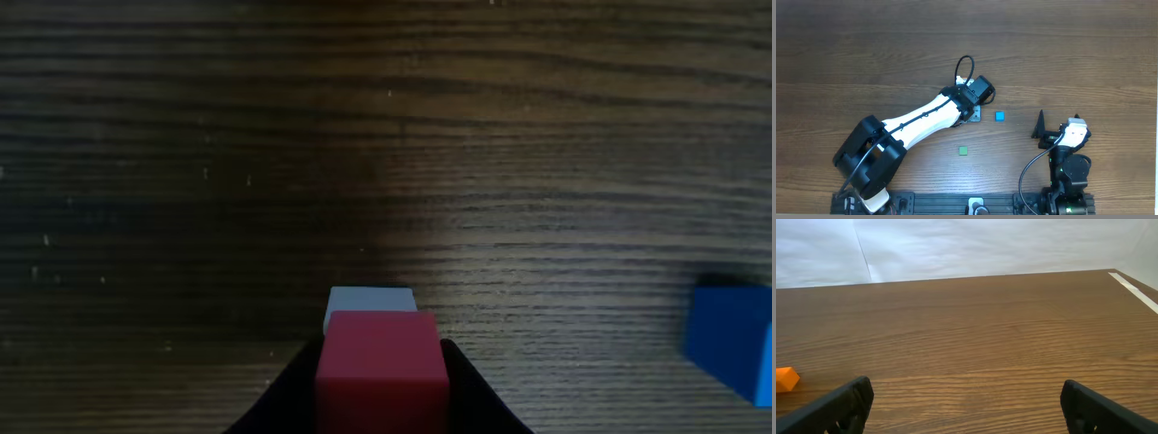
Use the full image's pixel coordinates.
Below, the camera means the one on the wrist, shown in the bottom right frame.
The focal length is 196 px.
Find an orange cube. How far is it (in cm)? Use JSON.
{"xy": [786, 379], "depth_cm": 29.4}
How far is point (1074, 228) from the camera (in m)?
0.567
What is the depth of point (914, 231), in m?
0.534
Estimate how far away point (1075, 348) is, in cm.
35.8
